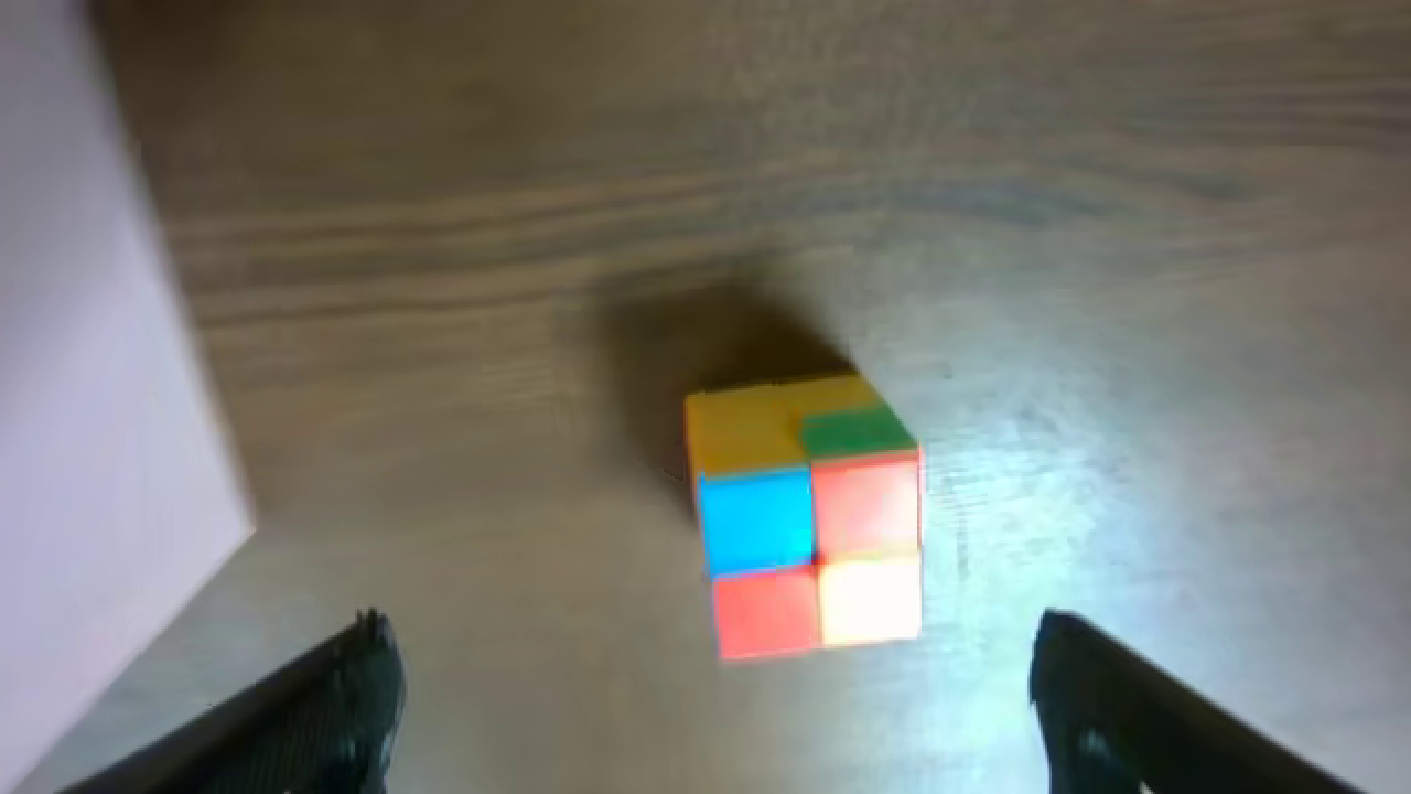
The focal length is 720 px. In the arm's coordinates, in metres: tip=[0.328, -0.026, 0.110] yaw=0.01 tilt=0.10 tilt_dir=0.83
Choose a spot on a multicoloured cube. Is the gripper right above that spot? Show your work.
Multicoloured cube: pixel (805, 453)
Spot straight below the gripper: (672, 380)
Error right in the picture ≈ 0.029 m
Error up in the picture ≈ -0.003 m
Picture right, in the arm's axes = (cos(yaw), sin(yaw)) = (cos(0.01), sin(0.01)) = (1.000, 0.010)
Picture up, in the arm's axes = (-sin(yaw), cos(yaw)) = (-0.010, 1.000)
Move = error right × picture right + error up × picture up = 0.029 × (1.000, 0.010) + (-0.003) × (-0.010, 1.000) = (0.029, -0.003) m
Target = tip + move = (0.328, -0.026) + (0.029, -0.003) = (0.357, -0.029) m
Distance to move = √(0.029² + (-0.003)²) = 0.029 m
Lined up (within 0.02 m)? 0.029 ≥ 0.02, so no
